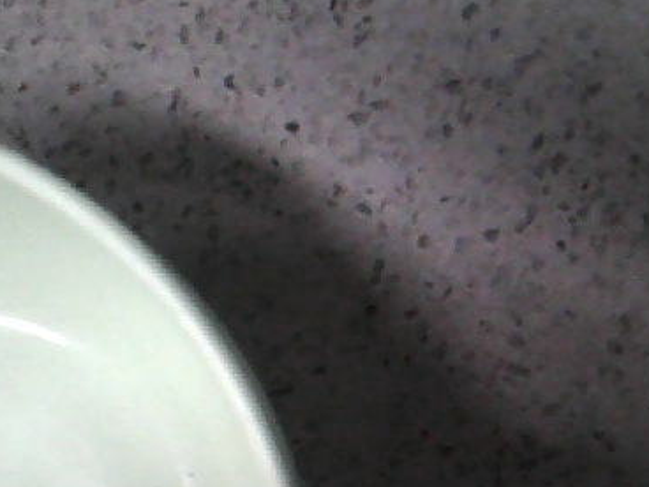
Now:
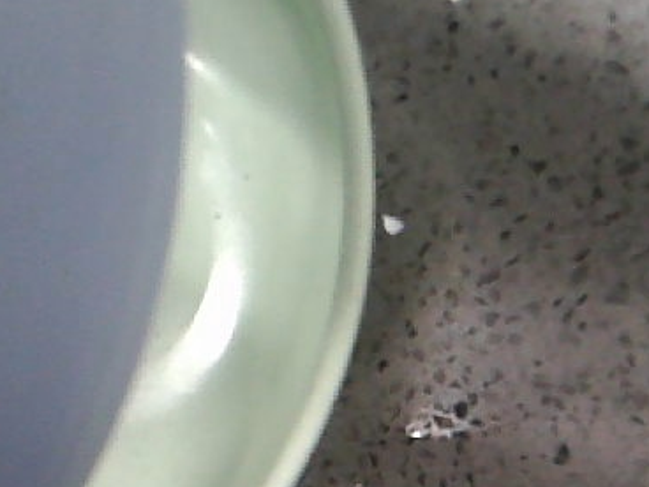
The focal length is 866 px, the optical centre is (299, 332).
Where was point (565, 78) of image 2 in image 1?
[472, 381]
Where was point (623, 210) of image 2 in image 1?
out of view
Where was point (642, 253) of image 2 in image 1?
out of view
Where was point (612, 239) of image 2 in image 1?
out of view
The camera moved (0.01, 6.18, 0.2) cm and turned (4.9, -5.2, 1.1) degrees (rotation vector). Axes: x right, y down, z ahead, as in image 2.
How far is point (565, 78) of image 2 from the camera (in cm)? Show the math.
Match in image 1: (472, 381)
Lens distortion: small
Without the rotation = (472, 381) rotated by (-4.9, 5.2, -1.1) degrees = (559, 454)
Shift in y = 454 - 78 = 376 px
Pixels from centre = 454 - 332 = 122 px
Depth = (focal length × move down - pixels from centre × move ahead) / shift = (866 × 6.18 - 122 × 0.2) / 376 = (5351.88 - 24.4) / 376 = 5327.48 / 376 = 14.2 cm
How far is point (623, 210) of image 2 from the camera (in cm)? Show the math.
Match in image 1: out of view, so can't triangulate
Depth by eye ≈ 14.0 cm
